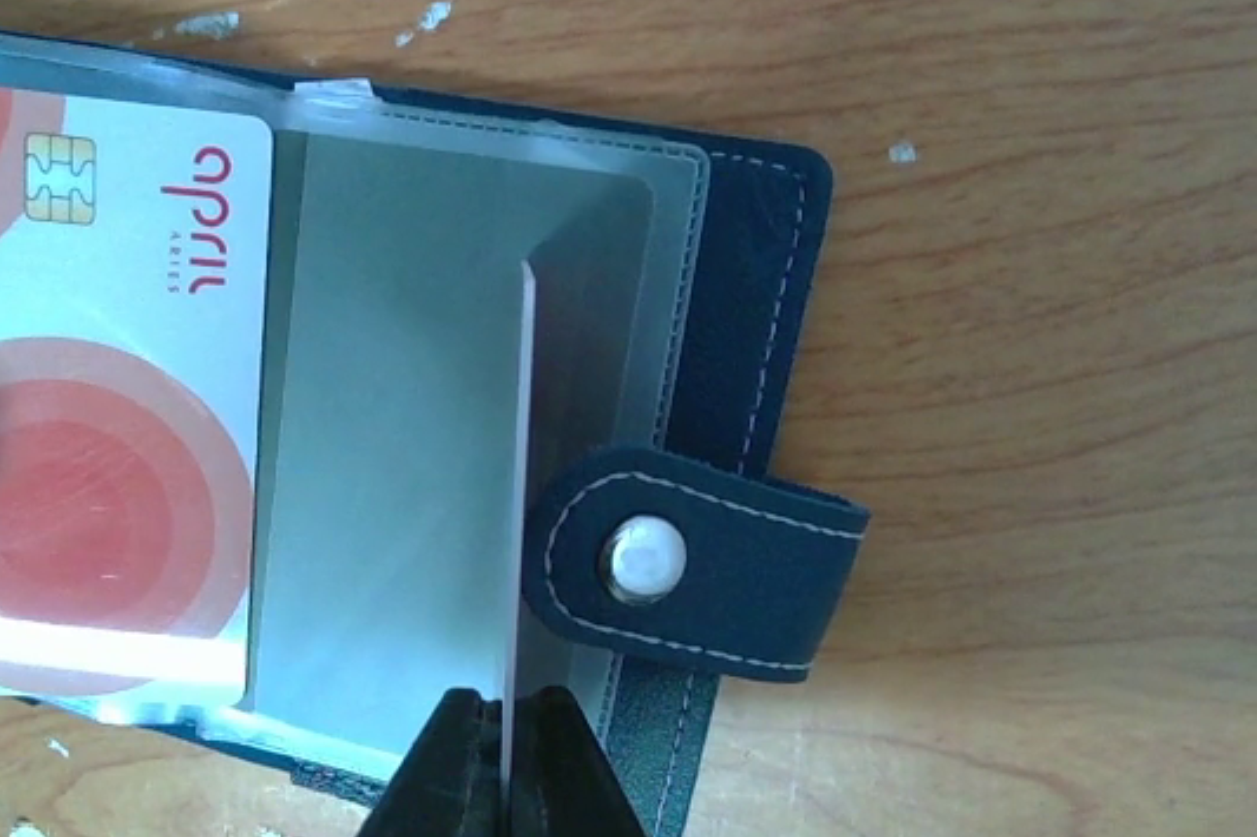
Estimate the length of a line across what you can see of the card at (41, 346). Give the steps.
Physical size ~ 8.5 cm
Edge pixels: (26, 694), (52, 96)
Size in pixels = sqrt((52 - 26)**2 + (694 - 96)**2) = 599 px
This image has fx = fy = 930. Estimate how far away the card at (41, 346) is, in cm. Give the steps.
Distance = focal length * physical size / size in pixels = 930 * 8.5 / 599 = 13.2 cm
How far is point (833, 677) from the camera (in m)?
0.122
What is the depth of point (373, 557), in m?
0.128
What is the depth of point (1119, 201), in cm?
10.8
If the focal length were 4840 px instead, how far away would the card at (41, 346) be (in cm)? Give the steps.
Distance = focal length * physical size / size in pixels = 4840 * 8.5 / 599 = 68.7 cm
